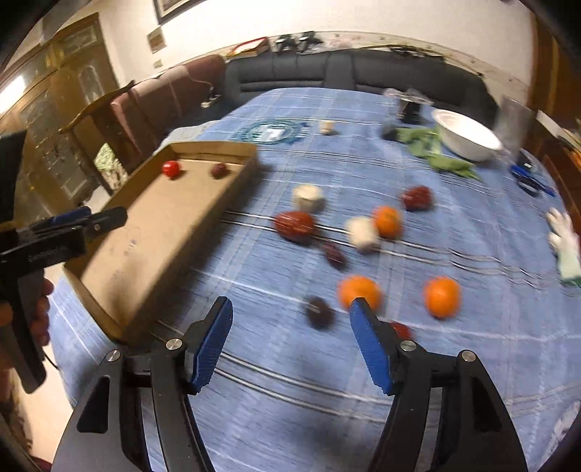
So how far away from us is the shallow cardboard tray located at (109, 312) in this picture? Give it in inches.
7.5 inches

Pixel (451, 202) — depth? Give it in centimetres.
22.6 centimetres

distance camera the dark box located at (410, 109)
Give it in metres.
0.353 metres

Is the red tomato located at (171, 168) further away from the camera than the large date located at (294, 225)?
yes

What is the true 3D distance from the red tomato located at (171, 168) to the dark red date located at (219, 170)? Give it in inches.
3.6 inches

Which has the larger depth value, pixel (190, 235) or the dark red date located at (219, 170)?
the dark red date located at (219, 170)

